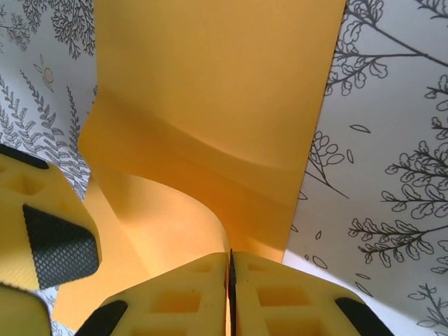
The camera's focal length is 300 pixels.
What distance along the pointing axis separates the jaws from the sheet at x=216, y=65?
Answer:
1.1in
